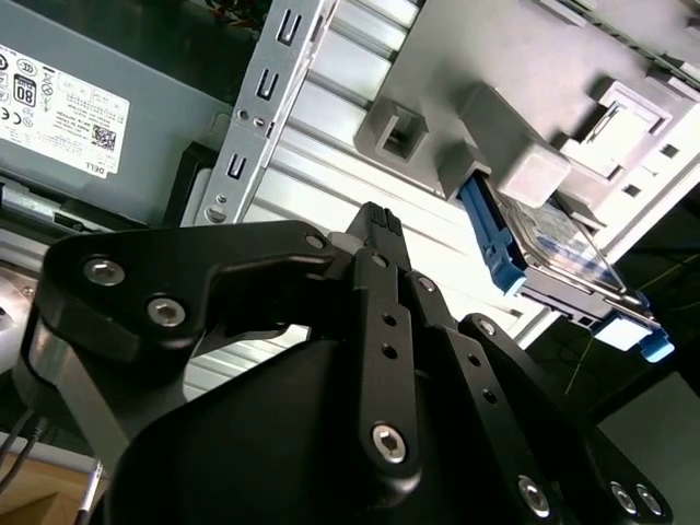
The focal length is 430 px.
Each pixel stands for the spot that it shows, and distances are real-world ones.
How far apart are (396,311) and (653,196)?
381 mm

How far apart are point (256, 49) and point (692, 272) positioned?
167.8cm

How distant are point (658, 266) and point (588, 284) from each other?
55.69 inches

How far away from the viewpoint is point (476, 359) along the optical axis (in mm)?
96

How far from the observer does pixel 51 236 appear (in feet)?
0.699

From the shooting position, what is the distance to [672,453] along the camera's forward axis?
1.527 meters

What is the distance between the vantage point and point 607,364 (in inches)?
63.60

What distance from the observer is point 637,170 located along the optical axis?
36.2 centimetres

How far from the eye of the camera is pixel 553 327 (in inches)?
60.58

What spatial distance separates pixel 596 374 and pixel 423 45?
1711mm

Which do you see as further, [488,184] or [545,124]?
[545,124]

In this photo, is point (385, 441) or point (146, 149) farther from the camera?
point (146, 149)

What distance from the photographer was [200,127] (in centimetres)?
19.1

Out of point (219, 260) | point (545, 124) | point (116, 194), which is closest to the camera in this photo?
point (219, 260)

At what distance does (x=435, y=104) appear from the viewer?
1.088ft

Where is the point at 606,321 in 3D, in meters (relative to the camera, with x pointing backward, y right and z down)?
(-0.251, 0.151, 0.035)

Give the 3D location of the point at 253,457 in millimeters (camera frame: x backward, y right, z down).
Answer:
(-61, -14, 28)

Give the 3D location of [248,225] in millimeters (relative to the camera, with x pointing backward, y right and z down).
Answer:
(-108, -25, -9)

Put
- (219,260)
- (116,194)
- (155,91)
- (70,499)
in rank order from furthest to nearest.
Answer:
1. (70,499)
2. (116,194)
3. (155,91)
4. (219,260)

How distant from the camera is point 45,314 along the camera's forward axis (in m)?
0.070

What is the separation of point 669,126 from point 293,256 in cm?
36.1

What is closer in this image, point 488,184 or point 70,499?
point 488,184

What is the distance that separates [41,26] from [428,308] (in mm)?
187
